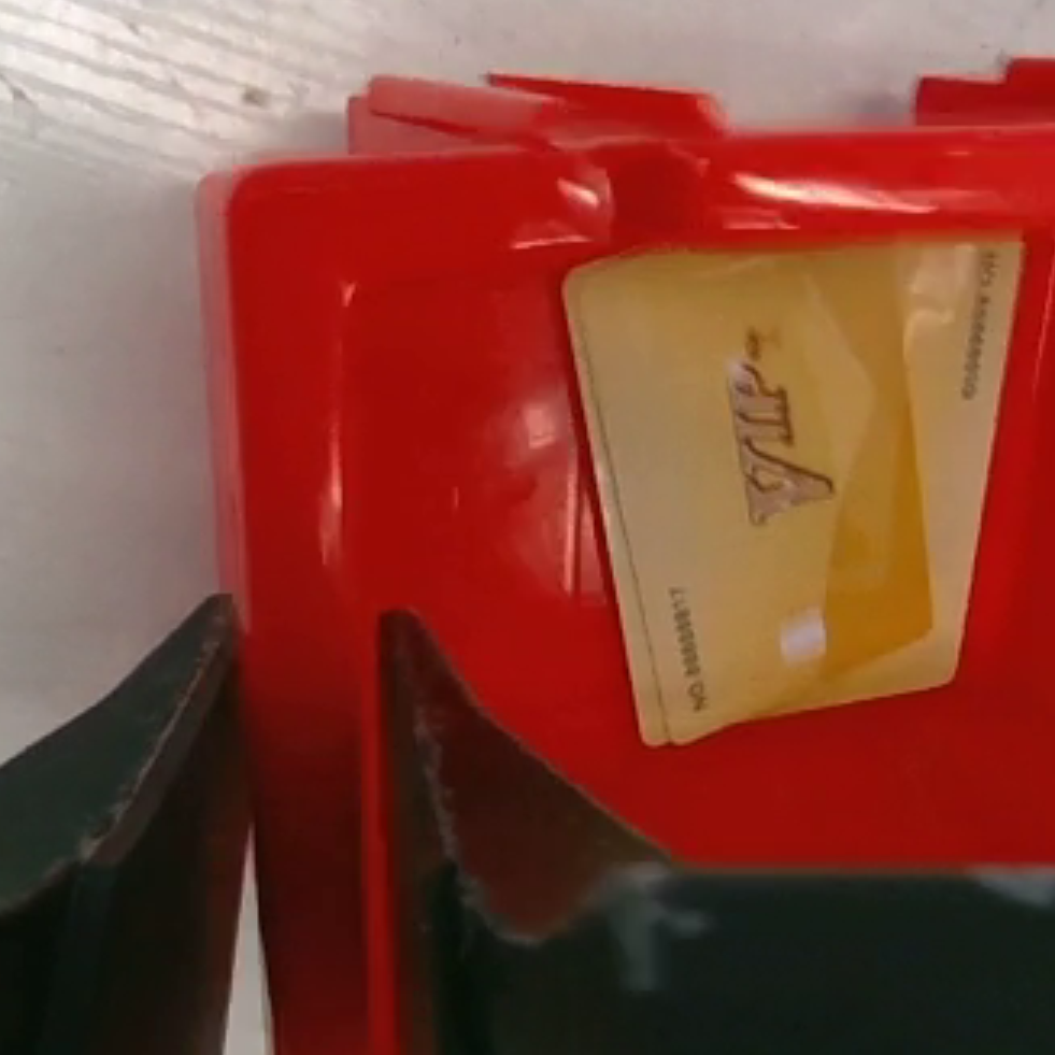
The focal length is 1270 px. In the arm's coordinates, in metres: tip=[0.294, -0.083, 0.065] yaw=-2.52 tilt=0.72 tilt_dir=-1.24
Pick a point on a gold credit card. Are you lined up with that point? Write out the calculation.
Gold credit card: pixel (795, 408)
Going straight down, the gripper lands at: (246, 532)
Error right in the image ≈ 0.089 m
Error up in the image ≈ 0.018 m
Image right, in the arm's axes = (cos(yaw), sin(yaw)) = (cos(-2.52), sin(-2.52)) = (-0.813, -0.582)
Image up, in the arm's axes = (-sin(yaw), cos(yaw)) = (0.582, -0.813)
Move = error right × image right + error up × image up = 0.089 × (-0.813, -0.582) + 0.018 × (0.582, -0.813) = (-0.062, -0.066) m
New position = tip + move = (0.294, -0.083) + (-0.062, -0.066) = (0.232, -0.149) m
Distance to move = √((-0.062)² + (-0.066)²) = 0.091 m
Lined up (within 0.02 m)? 0.091 ≥ 0.02, so no
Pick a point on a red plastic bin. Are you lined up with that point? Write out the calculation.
Red plastic bin: pixel (395, 379)
Going straight down, the gripper lands at: (246, 532)
Error right in the image ≈ 0.022 m
Error up in the image ≈ 0.025 m
Image right, in the arm's axes = (cos(yaw), sin(yaw)) = (cos(-2.52), sin(-2.52)) = (-0.813, -0.582)
Image up, in the arm's axes = (-sin(yaw), cos(yaw)) = (0.582, -0.813)
Move = error right × image right + error up × image up = 0.022 × (-0.813, -0.582) + 0.025 × (0.582, -0.813) = (-0.003, -0.033) m
New position = tip + move = (0.294, -0.083) + (-0.003, -0.033) = (0.291, -0.116) m
Distance to move = √((-0.003)² + (-0.033)²) = 0.033 m
Lined up (within 0.02 m)? 0.033 ≥ 0.02, so no
